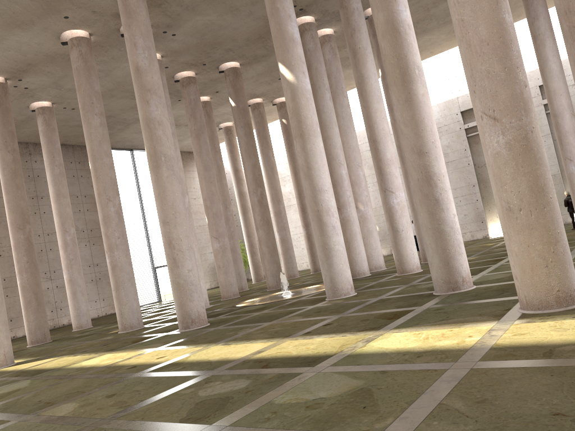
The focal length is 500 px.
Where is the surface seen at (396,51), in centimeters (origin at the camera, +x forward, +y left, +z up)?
(1064, -233, 351)

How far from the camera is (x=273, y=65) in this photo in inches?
950

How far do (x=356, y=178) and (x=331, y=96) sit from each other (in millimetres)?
3552

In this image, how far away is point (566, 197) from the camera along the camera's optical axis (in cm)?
2096

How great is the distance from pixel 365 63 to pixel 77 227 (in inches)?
803

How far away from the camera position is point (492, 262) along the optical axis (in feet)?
48.2

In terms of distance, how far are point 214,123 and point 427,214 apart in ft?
59.9

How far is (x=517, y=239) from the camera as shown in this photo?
275 inches

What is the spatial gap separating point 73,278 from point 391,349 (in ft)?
62.9

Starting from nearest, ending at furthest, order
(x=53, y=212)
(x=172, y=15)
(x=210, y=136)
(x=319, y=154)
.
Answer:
(x=319, y=154)
(x=172, y=15)
(x=53, y=212)
(x=210, y=136)

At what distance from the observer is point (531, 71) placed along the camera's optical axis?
26184 mm

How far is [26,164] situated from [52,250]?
499 centimetres

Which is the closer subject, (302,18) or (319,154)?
(319,154)

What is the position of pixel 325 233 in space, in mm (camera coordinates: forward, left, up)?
(13616, -1036, -484)

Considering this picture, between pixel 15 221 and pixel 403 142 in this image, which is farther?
pixel 15 221

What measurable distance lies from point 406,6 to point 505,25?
13.8 feet

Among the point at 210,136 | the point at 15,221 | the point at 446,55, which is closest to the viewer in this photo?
the point at 15,221

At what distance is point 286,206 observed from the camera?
118 feet

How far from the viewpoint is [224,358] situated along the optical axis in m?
8.29

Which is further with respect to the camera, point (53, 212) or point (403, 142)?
point (53, 212)

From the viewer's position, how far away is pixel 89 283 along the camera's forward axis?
2922 cm

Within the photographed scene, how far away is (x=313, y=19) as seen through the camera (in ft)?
66.1

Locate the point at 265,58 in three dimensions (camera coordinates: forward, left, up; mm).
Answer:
(23056, 1001, 7293)
